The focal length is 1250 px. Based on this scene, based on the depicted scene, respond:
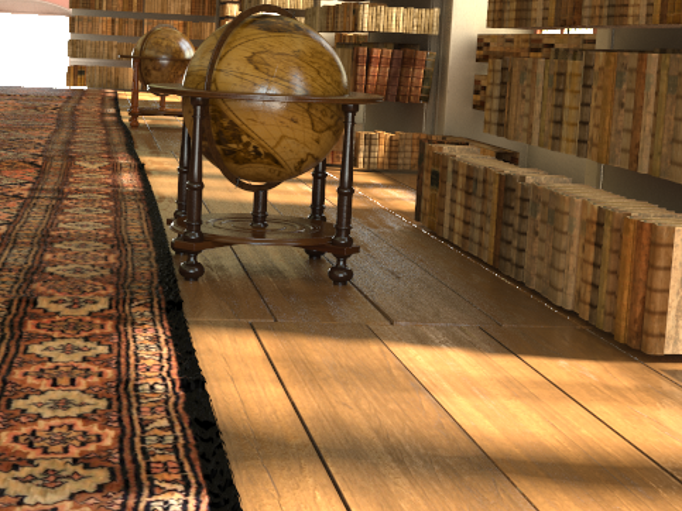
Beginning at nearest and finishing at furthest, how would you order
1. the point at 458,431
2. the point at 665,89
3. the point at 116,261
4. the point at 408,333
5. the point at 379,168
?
the point at 458,431 → the point at 408,333 → the point at 665,89 → the point at 116,261 → the point at 379,168

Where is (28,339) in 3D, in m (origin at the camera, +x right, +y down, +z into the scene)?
(-1.23, 0.33, 4.88)

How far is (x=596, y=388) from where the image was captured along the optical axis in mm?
4821

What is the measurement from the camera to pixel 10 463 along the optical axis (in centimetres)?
347

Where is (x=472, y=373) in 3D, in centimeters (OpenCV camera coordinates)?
(51, 46, 495)

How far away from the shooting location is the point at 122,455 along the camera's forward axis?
362cm

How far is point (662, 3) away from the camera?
5.96m

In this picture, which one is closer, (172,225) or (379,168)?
(172,225)

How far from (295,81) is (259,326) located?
4.83ft

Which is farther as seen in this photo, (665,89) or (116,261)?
(116,261)

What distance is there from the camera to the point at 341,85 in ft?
21.5

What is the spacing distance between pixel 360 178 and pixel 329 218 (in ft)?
9.63

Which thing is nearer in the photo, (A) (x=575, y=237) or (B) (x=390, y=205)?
(A) (x=575, y=237)

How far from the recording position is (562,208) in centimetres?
615

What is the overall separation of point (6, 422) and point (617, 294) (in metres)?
2.86

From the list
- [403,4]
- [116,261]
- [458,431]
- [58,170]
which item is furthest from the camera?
[403,4]

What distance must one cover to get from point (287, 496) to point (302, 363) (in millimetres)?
1464

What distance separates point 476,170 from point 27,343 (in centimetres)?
352

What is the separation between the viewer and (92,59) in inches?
1159

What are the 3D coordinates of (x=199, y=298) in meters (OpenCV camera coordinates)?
(-0.68, 0.21, 5.99)

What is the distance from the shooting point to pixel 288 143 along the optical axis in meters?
6.41

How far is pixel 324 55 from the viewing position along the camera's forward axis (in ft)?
21.3

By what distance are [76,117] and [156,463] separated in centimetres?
1504
